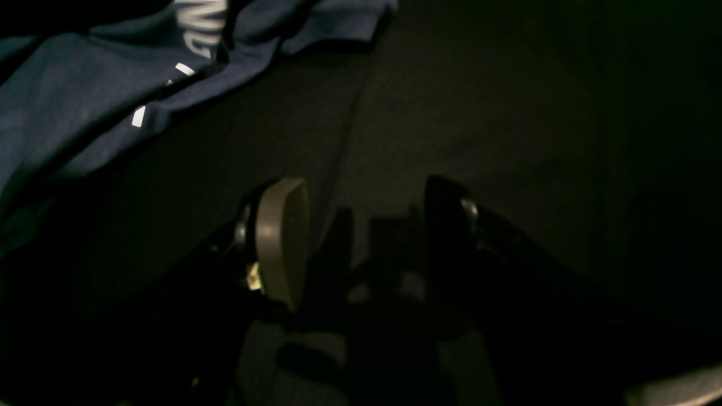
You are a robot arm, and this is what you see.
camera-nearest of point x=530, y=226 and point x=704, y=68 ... point x=530, y=226
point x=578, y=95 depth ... 0.307 m
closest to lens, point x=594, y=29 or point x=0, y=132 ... point x=0, y=132
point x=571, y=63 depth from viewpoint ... 0.318 m
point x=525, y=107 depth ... 0.302 m
